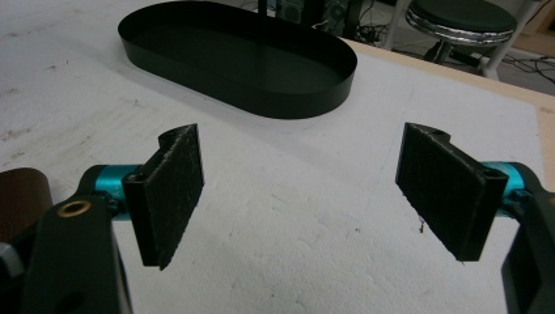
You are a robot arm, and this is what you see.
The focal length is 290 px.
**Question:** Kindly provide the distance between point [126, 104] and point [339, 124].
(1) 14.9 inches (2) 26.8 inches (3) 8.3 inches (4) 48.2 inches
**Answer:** 3

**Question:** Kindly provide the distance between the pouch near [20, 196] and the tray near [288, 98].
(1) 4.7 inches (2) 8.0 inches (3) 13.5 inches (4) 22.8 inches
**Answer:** 2

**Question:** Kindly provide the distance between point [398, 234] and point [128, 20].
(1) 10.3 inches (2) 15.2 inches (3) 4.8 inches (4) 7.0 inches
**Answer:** 2

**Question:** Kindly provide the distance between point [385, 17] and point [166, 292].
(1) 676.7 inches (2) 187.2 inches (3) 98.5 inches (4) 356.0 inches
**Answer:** 3

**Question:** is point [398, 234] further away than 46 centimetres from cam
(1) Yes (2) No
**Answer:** 2

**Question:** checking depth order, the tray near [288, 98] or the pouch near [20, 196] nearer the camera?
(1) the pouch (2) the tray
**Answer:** 1

